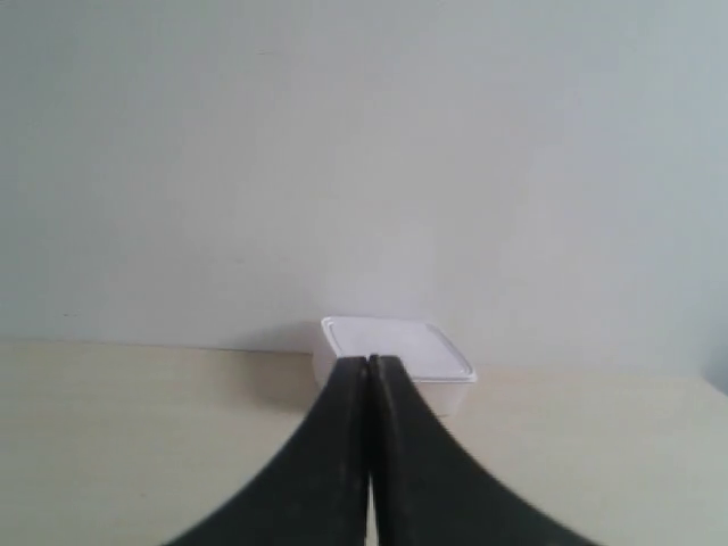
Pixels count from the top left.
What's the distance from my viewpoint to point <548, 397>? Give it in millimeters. Around 804mm.
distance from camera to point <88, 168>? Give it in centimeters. Around 55.4cm.
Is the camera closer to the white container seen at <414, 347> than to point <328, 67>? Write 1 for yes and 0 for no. 0
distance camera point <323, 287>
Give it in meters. Around 0.695m.
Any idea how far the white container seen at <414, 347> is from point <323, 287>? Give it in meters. Around 0.137m.
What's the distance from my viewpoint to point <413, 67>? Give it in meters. Around 0.592m.
